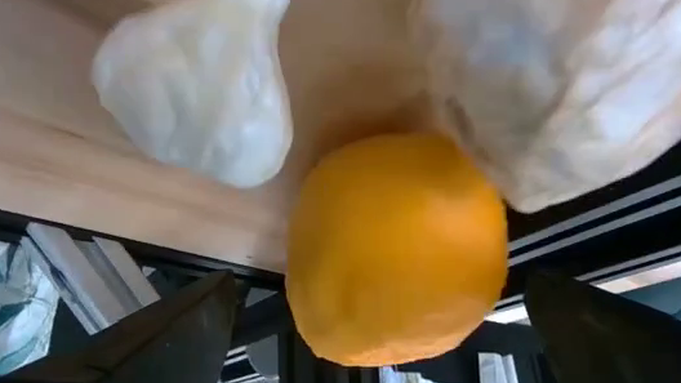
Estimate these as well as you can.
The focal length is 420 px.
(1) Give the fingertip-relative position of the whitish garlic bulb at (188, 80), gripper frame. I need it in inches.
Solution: It's 1.4 in to the left, 2.1 in up and 1.3 in back.
